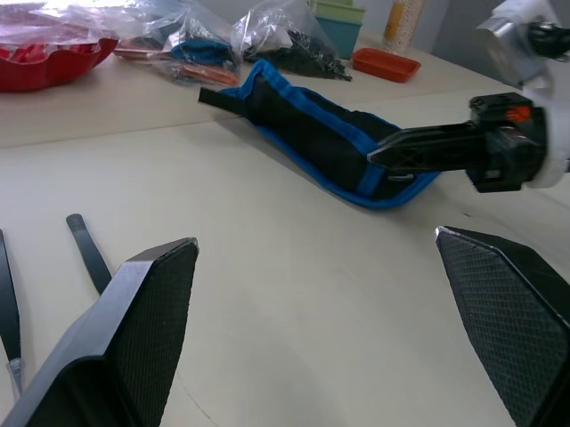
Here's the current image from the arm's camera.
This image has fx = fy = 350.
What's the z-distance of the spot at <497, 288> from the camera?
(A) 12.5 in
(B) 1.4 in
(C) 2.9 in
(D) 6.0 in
C
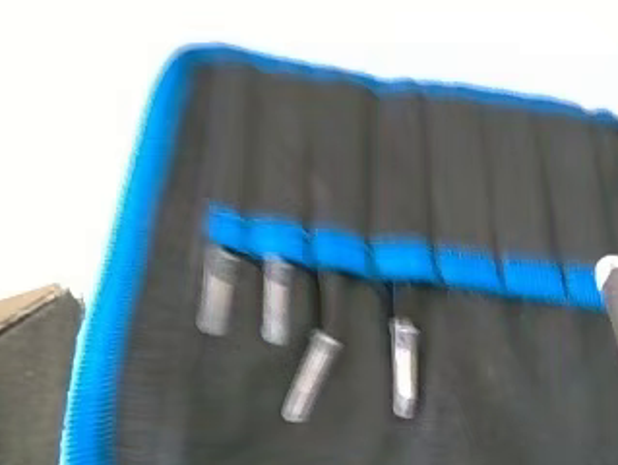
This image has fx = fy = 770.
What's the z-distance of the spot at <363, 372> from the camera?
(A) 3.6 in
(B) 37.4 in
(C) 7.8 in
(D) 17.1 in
C
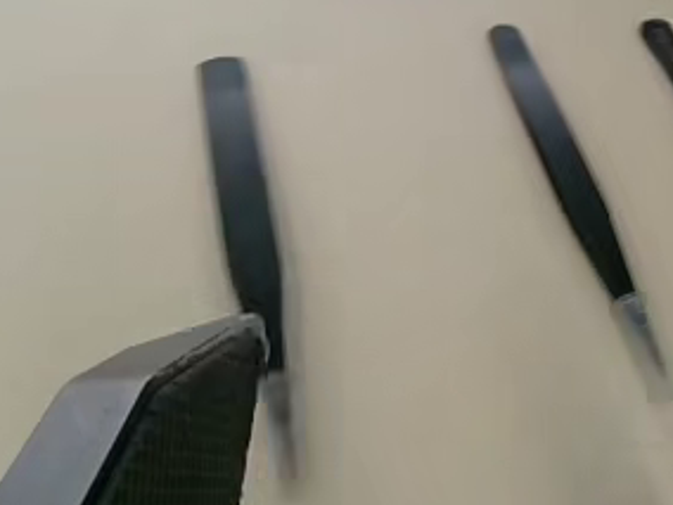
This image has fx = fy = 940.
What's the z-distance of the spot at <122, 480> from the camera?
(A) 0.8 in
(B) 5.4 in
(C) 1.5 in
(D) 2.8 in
D
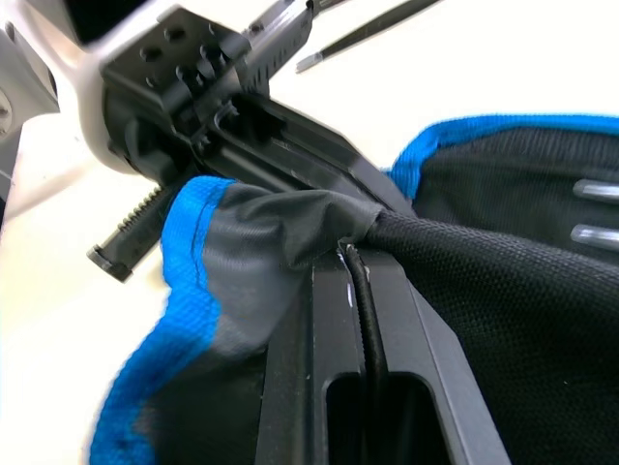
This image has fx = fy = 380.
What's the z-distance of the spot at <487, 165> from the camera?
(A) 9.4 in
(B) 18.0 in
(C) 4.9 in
C
